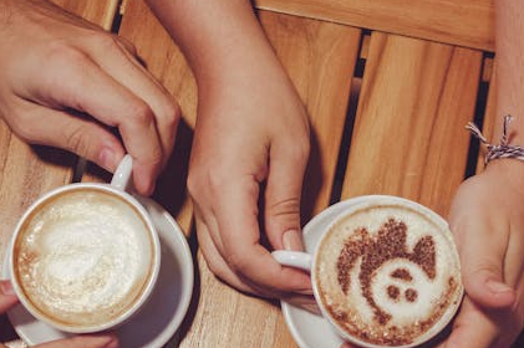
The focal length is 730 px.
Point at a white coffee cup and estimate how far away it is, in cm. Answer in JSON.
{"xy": [382, 272], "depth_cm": 43.2}
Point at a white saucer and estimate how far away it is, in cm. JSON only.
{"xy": [314, 323], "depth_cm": 46.9}
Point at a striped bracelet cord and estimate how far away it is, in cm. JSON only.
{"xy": [519, 155], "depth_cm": 46.7}
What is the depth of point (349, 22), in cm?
50.3
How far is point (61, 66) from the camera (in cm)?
45.3
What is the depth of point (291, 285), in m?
0.44
